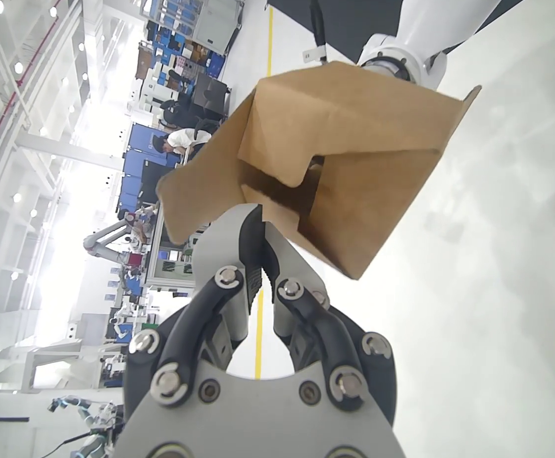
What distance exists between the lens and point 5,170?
5.273m

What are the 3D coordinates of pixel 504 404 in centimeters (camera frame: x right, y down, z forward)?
(32.5, 25.0, 32.1)

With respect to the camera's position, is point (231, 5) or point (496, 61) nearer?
point (496, 61)

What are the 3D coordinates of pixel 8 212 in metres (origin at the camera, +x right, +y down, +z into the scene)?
(-7.458, -0.448, 5.584)

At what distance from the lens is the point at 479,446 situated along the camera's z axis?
33.0cm

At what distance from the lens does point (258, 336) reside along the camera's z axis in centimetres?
214.7

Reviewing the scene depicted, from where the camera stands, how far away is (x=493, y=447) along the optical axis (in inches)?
12.41

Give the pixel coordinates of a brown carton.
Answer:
[345, 126]

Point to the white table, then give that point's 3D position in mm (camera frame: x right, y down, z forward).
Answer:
(495,259), at (338, 47, 370)

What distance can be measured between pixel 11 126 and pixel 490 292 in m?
9.002

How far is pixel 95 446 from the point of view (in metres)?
2.474

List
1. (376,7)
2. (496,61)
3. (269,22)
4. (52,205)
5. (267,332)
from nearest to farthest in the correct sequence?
(496,61) < (376,7) < (267,332) < (269,22) < (52,205)

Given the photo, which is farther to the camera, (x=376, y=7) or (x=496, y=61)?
(x=376, y=7)

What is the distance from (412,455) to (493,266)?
1.176ft

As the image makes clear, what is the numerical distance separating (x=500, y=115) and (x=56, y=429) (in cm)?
957.2

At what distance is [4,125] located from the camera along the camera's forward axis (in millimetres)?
4964

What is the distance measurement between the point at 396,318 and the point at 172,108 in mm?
4004

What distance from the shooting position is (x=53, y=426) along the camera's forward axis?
5244mm

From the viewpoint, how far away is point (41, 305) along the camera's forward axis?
6.113 meters
